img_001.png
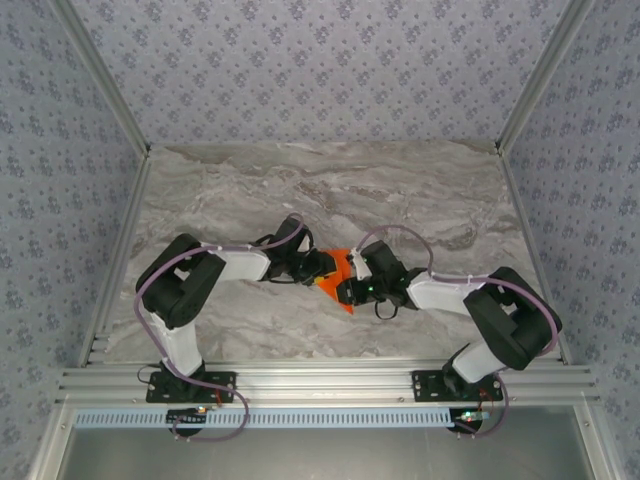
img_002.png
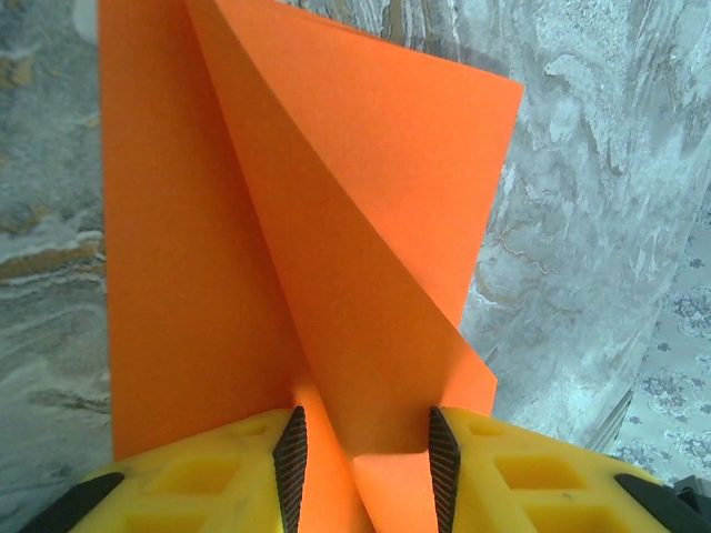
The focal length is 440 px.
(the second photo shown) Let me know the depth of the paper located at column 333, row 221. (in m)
0.072
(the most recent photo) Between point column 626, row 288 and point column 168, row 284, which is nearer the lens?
point column 168, row 284
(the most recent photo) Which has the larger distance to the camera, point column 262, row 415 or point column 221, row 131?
point column 262, row 415
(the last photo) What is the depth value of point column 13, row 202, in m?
0.048
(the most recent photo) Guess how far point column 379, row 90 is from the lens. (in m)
0.077
